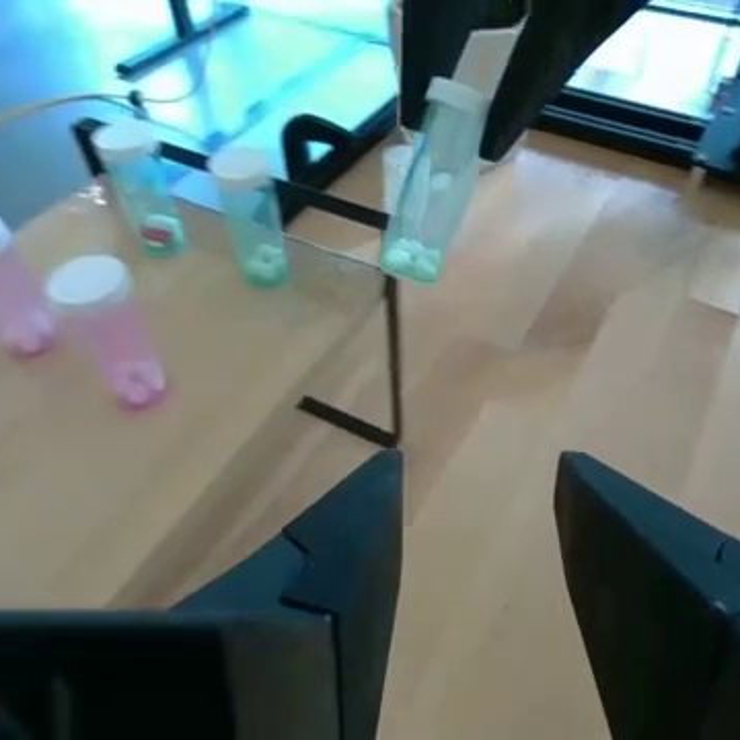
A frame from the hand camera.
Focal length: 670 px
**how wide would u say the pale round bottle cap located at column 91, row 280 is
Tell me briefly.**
2.8cm, roughly.

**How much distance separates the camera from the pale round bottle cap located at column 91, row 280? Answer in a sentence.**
It's roughly 24.0cm from the lens.

